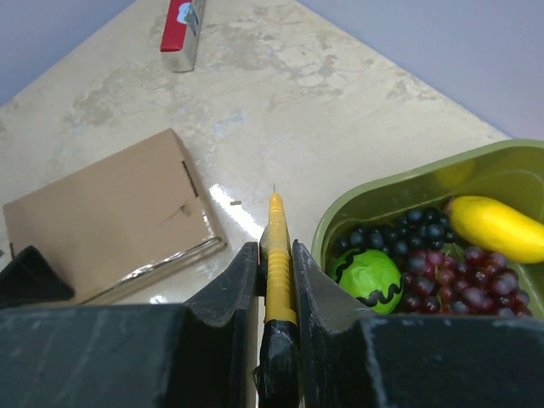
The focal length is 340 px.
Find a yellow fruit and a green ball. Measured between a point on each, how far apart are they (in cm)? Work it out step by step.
Yellow fruit: at (491, 225), depth ~ 36.5 cm
Green ball: at (371, 278), depth ~ 34.6 cm
Offset across the image ~ 14.9 cm
Depth offset = 36.5 - 34.6 = 1.9 cm
Distance = sqrt(offset across the image**2 + depth offset**2) = sqrt(14.9**2 + 1.9**2) = 15.0 cm
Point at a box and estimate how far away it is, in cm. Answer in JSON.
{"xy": [117, 225], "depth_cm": 43.9}
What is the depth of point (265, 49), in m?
0.586
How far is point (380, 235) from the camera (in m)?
0.387
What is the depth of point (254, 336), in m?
0.097
